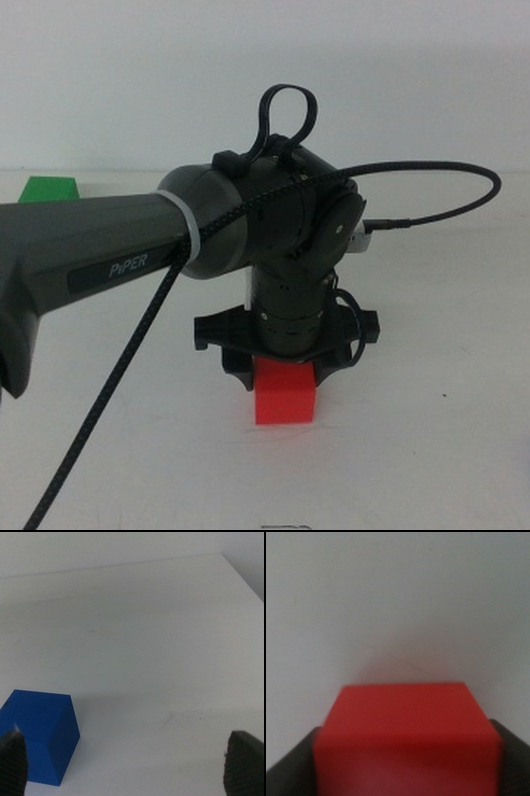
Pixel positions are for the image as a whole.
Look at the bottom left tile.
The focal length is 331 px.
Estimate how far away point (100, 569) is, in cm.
59.1
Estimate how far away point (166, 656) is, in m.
0.364
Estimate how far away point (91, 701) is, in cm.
32.1
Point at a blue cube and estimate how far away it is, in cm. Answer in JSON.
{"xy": [33, 733], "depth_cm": 22.7}
